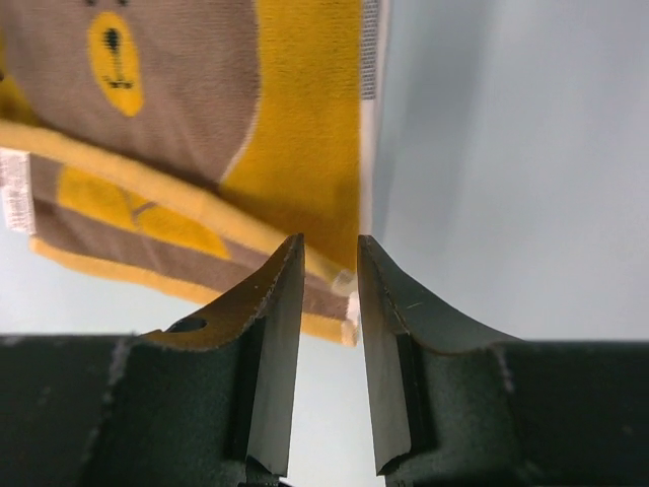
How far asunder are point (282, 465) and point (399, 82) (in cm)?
15.9

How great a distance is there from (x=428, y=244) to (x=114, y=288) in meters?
0.24

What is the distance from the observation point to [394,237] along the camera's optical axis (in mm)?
196

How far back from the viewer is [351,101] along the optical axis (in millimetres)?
166

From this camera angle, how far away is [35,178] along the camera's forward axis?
23.4 cm

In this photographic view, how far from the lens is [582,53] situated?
14.9cm

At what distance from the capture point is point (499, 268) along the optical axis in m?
0.18

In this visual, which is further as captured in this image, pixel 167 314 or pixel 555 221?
pixel 167 314

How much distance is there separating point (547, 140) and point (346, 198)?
90 mm

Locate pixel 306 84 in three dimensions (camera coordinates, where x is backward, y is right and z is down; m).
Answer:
(-0.168, -0.008, -0.064)

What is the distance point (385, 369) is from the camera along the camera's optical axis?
3.21 inches

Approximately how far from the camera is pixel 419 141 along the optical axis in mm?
180

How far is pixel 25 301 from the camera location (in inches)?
13.55

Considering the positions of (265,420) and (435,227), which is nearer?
(265,420)

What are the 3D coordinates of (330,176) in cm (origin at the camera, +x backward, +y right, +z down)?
(-18.1, 0.2, -2.7)

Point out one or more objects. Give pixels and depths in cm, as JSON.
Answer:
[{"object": "bear towel", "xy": [183, 101], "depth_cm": 18.7}, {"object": "bare desk", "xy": [508, 152], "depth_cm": 16.7}]

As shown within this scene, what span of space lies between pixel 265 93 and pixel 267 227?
6.2 centimetres

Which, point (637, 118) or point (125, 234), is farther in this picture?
point (125, 234)
